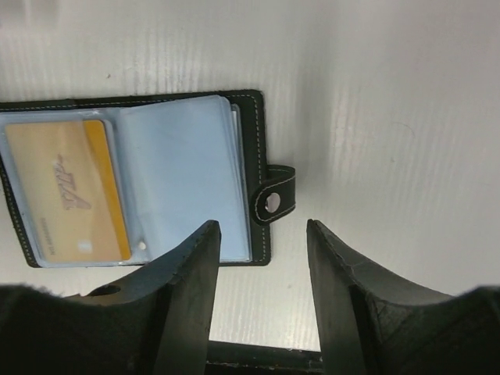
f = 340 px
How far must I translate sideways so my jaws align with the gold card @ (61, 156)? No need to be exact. About 11 centimetres left.
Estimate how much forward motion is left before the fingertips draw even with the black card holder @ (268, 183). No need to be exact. The black card holder @ (268, 183) is 2 centimetres ahead.
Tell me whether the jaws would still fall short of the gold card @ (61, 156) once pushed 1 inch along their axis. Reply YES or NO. YES
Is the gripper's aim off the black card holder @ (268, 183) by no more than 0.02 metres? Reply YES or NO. YES
